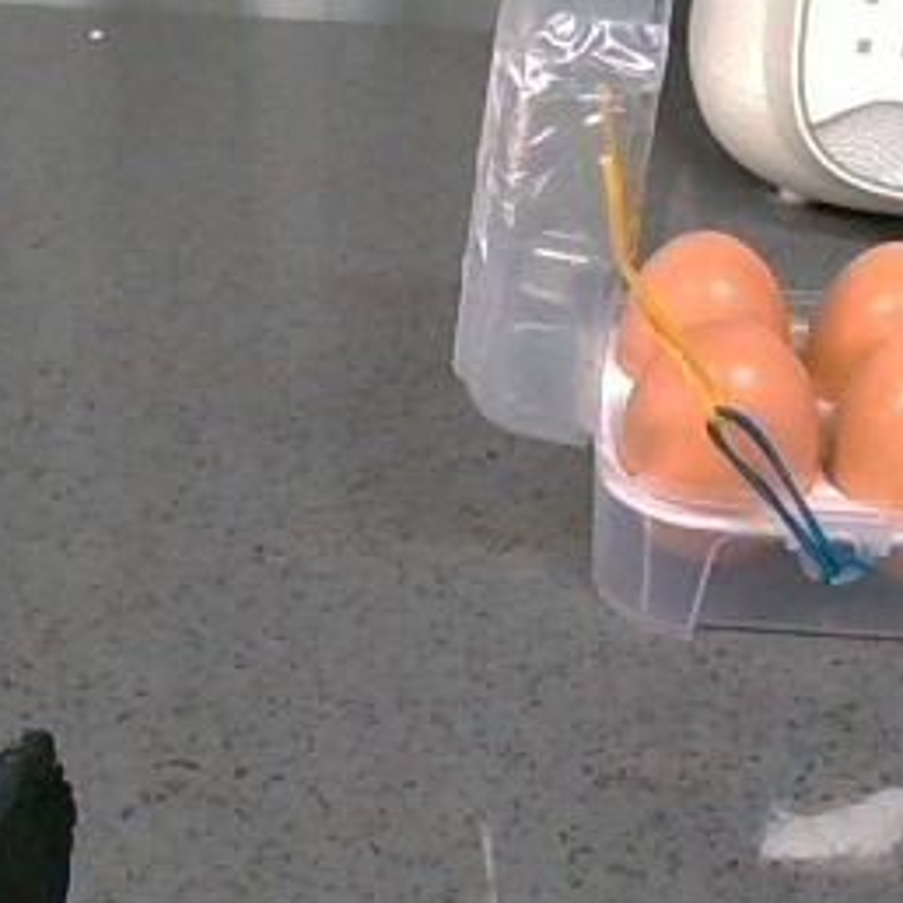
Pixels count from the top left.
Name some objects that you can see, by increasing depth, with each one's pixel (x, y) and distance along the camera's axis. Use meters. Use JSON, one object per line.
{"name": "brown egg", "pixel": [666, 446], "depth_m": 0.289}
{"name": "brown egg", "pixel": [698, 278], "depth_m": 0.322}

